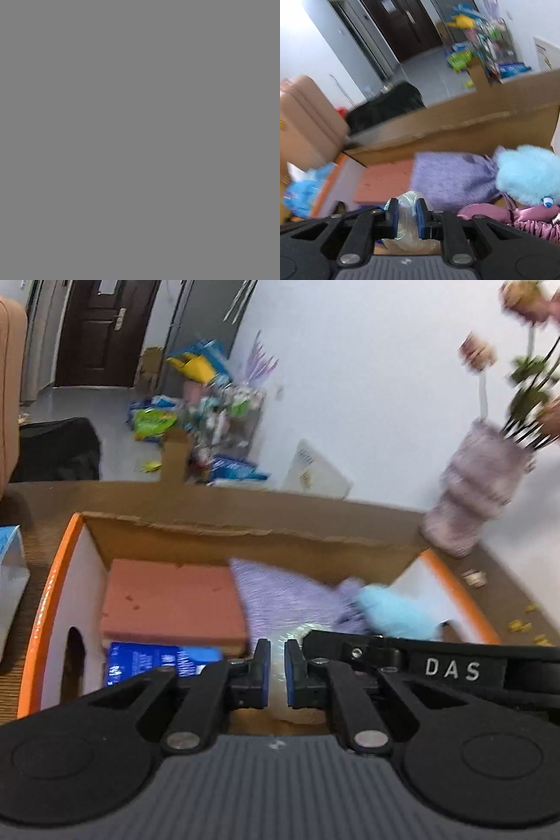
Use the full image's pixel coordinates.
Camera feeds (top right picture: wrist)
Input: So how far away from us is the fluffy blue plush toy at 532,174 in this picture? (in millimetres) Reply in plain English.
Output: The fluffy blue plush toy at 532,174 sits 147 millimetres from the camera.
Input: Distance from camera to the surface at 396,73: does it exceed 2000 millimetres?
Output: Yep.
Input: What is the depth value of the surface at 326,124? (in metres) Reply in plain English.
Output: In this image, the depth of the surface at 326,124 is roughly 0.414 metres.
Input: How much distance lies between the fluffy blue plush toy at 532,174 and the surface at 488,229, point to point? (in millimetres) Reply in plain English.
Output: Straight-line distance, the fluffy blue plush toy at 532,174 to the surface at 488,229: 102 millimetres.
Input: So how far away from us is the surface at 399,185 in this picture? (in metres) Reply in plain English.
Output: From the viewpoint of this photo, the surface at 399,185 is 0.244 metres away.
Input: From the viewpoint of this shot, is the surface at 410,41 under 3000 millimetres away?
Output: Nope.
